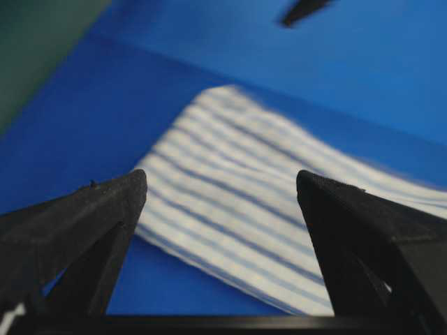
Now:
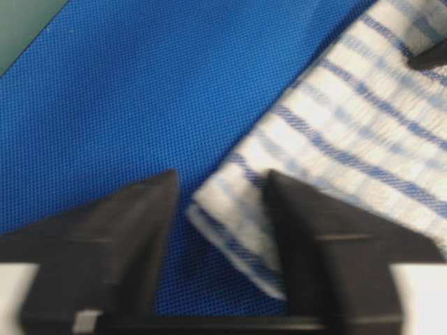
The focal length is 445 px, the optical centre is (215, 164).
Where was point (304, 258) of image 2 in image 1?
on the gripper
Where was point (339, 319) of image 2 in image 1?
on the gripper
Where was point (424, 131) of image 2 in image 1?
[218, 166]
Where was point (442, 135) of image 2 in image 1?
[226, 167]
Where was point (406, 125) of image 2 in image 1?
[208, 164]
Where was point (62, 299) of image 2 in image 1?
on the gripper
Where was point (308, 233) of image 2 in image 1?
on the gripper
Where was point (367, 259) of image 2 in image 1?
on the gripper
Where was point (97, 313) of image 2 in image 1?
on the gripper
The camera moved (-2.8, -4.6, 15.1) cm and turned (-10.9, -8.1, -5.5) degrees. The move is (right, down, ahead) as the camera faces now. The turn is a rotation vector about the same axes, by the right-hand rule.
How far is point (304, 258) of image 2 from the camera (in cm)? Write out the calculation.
Match in image 1: it moves with the camera, so can't triangulate
Estimated depth ≈ 10.8 cm
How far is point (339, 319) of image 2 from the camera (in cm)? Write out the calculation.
Match in image 1: it moves with the camera, so can't triangulate
Estimated depth ≈ 8.5 cm
